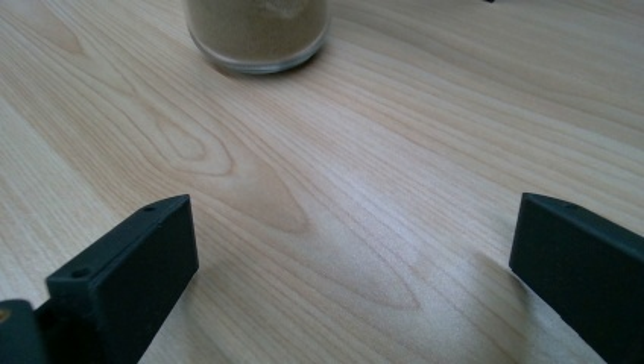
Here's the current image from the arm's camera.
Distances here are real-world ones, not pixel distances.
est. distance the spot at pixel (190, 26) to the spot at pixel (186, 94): 0.04 m
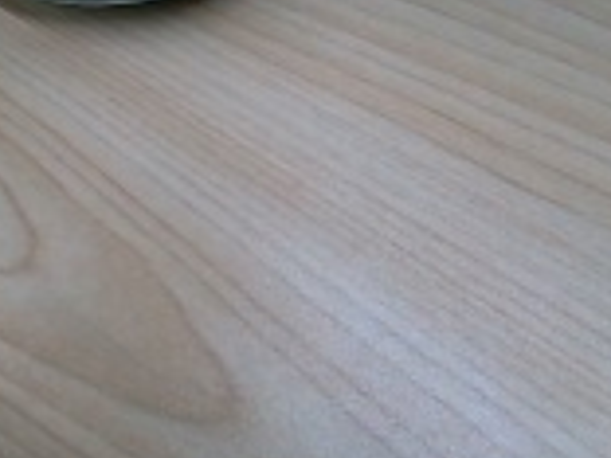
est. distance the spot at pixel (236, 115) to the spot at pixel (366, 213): 0.04 m
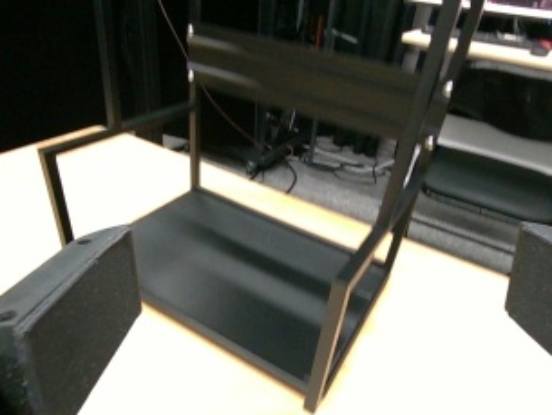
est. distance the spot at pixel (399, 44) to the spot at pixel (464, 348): 2.10 m
